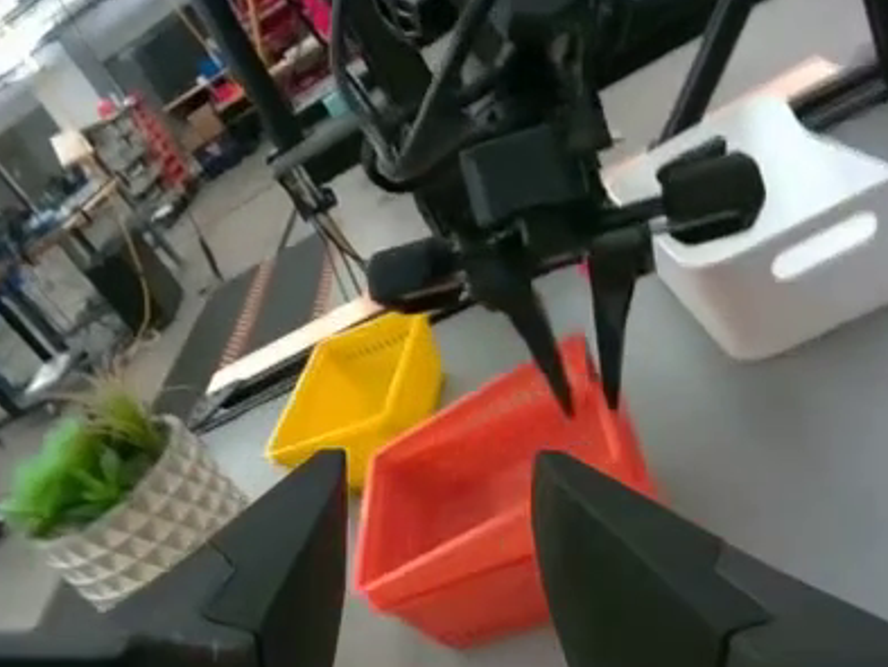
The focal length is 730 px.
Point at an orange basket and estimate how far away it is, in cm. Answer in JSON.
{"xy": [446, 573], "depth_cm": 35.2}
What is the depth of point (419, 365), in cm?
57.5
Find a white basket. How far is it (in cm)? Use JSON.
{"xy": [832, 256], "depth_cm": 40.1}
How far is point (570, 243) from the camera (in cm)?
32.9
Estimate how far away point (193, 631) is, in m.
0.06
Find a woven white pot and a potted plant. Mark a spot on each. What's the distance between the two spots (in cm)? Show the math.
Woven white pot: at (184, 500), depth ~ 49.7 cm
Potted plant: at (120, 500), depth ~ 48.6 cm
Difference across the image ~ 3.9 cm
Depth difference = 49.7 - 48.6 = 1.1 cm
Straight-line distance = sqrt(difference across the image**2 + depth difference**2) = sqrt(3.9**2 + 1.1**2) = 4.1 cm
